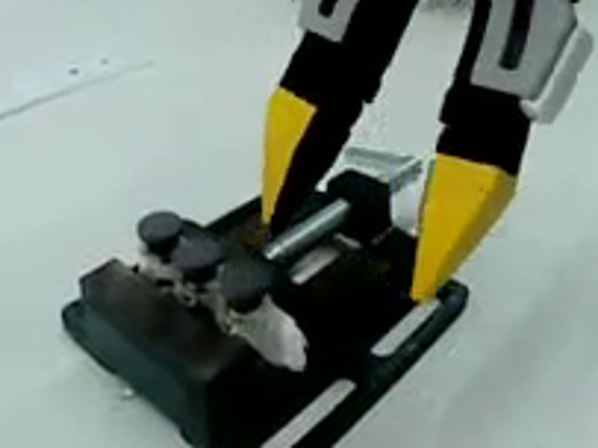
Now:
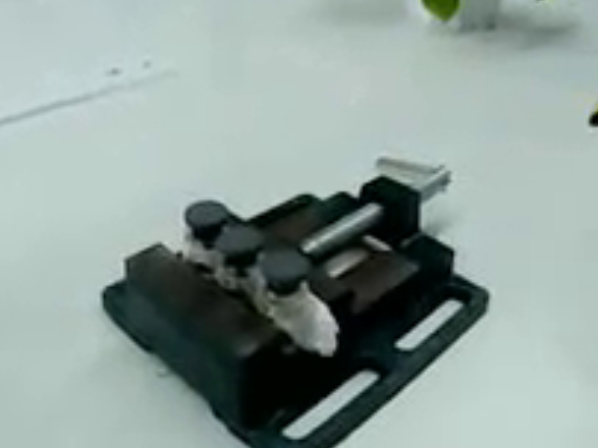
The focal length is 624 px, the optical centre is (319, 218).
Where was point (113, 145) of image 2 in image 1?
[72, 151]
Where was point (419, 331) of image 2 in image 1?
[395, 334]
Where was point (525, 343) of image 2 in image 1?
[506, 341]
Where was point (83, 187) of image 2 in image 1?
[43, 197]
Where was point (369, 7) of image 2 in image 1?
out of view
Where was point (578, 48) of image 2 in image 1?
hidden
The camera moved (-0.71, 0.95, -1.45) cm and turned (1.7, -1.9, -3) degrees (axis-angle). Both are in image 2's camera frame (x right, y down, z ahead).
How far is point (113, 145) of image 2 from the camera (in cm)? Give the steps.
In image 1: (72, 151)
Lens distortion: too large to triangulate
Estimated depth ≈ 44.0 cm
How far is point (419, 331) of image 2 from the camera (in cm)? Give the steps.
In image 1: (395, 334)
Lens distortion: small
Without the rotation = (395, 334) rotated by (-1.7, 1.9, 3) degrees = (410, 358)
Shift in y = 358 - 331 = 27 px
Pixels from centre = 358 - 218 = 140 px
Depth = (focal length × move down - pixels from centre × move ahead) / shift = (624 × 0.95 - 140 × (-1.45)) / 27 = (592.8 - (-203)) / 27 = 795.8 / 27 = 29.5 cm
